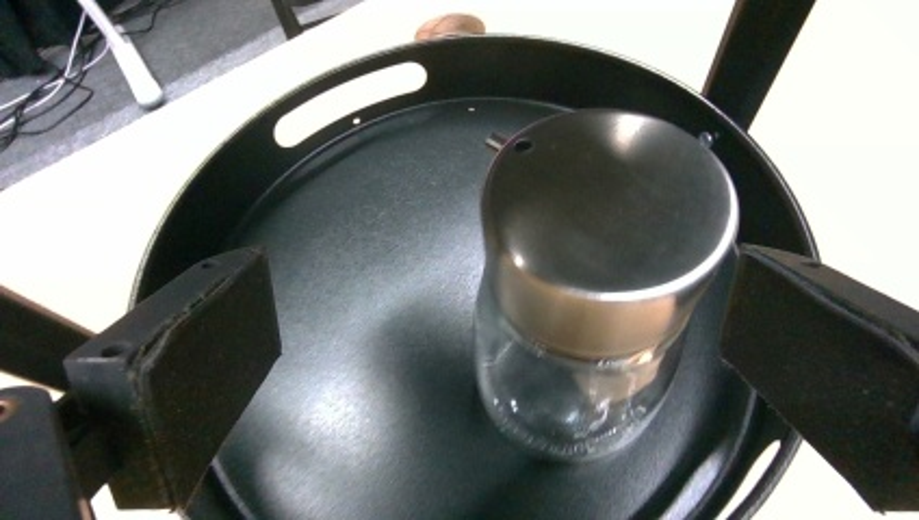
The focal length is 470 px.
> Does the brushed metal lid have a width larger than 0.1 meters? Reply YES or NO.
NO
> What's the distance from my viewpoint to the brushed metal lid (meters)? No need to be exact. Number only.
0.09
